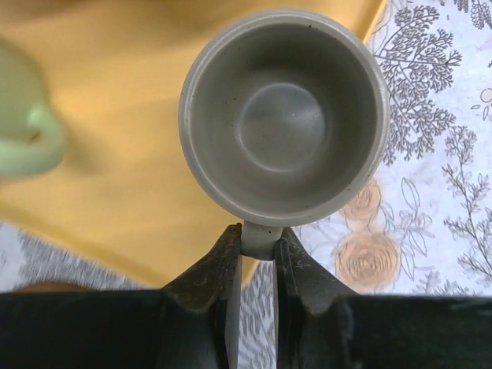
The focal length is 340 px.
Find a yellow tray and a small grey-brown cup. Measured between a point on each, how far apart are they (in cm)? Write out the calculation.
Yellow tray: at (120, 206), depth ≈ 20.4 cm
Small grey-brown cup: at (283, 117), depth ≈ 13.2 cm
Offset across the image ≈ 10.2 cm
Depth offset = 20.4 - 13.2 = 7.2 cm
Total distance = √(offset across the image² + depth offset²) = √(10.2² + 7.2²) = 12.5 cm
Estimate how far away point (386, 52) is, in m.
0.184
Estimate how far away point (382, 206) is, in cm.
20.1
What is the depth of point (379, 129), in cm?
10.3
